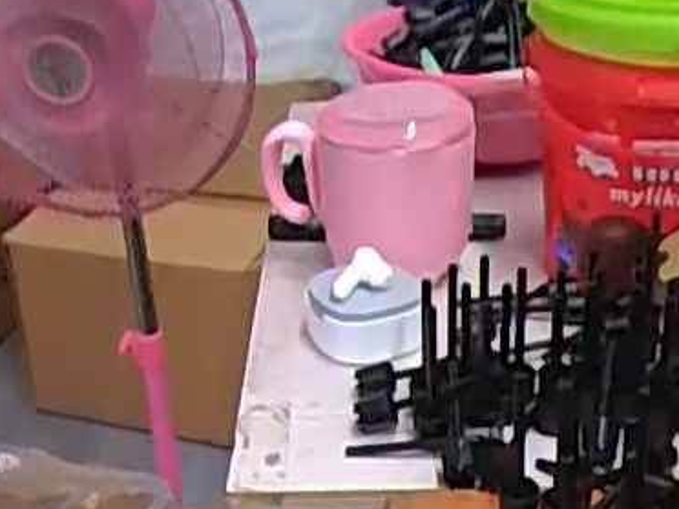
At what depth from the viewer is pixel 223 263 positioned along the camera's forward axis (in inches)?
61.90

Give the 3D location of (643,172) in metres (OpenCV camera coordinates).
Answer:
(0.137, -0.037, 0.518)

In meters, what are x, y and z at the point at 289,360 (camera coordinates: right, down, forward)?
(-0.024, 0.050, 0.542)

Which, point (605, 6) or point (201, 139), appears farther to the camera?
point (201, 139)

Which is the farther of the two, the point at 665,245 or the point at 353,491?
the point at 665,245

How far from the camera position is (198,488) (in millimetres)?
1722

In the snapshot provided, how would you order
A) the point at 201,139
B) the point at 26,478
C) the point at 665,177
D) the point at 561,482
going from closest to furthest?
the point at 561,482 < the point at 665,177 < the point at 26,478 < the point at 201,139

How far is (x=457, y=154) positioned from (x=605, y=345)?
4.75 inches

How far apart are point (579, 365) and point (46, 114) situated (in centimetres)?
70.0

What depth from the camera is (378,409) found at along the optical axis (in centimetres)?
47.6

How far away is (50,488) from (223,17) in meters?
0.441

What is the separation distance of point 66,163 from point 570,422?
736mm

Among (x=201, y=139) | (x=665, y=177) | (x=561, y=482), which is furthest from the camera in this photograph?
(x=201, y=139)

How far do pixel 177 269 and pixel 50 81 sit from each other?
1.813 feet

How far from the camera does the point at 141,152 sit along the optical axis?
132.6 cm

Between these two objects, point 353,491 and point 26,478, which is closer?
point 353,491

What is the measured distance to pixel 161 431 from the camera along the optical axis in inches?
54.25

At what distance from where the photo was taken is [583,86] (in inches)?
20.19

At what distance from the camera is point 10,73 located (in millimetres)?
1060

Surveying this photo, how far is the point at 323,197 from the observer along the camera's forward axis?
609mm

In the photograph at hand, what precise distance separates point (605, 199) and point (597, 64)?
70mm

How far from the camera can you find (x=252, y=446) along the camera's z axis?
0.470 meters

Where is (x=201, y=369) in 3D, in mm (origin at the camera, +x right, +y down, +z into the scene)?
(-199, 166, 1643)
